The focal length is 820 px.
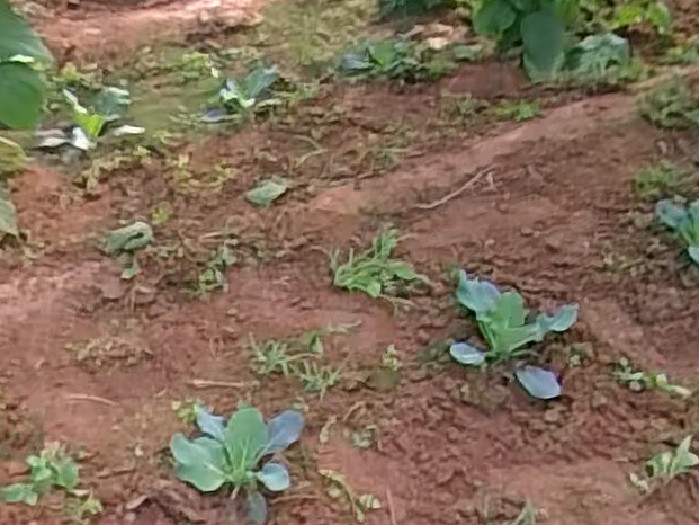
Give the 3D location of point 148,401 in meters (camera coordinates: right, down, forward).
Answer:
(-0.357, 0.246, 1.451)

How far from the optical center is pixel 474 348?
5.004ft

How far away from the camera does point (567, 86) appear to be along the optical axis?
2.266 meters

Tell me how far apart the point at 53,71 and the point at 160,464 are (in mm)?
1336

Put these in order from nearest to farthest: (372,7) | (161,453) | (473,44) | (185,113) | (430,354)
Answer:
(161,453) → (430,354) → (185,113) → (473,44) → (372,7)

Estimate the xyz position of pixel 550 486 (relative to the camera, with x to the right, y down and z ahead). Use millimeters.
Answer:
(324, 359, 1327)

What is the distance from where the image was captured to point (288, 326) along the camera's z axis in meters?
1.598

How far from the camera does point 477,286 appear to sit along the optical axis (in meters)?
1.586

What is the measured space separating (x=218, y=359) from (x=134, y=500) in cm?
31.3

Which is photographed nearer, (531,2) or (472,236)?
(472,236)

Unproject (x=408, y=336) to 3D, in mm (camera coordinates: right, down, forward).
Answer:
(111, 140, 1558)

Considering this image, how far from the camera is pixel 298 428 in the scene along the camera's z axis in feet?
4.503

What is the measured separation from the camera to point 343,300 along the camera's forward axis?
1.644 m

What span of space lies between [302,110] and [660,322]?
1.087m

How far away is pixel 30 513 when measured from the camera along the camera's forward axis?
1.268 m

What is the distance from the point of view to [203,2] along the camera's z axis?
2.613 meters

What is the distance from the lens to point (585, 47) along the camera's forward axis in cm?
235.8

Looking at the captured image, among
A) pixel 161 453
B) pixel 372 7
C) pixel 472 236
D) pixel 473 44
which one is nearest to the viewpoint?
pixel 161 453

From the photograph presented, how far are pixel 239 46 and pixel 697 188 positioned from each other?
4.545 feet

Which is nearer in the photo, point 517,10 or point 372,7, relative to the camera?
point 517,10

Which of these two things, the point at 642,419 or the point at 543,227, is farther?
the point at 543,227

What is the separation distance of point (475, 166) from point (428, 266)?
0.388 meters

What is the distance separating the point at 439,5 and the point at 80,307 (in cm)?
167.5
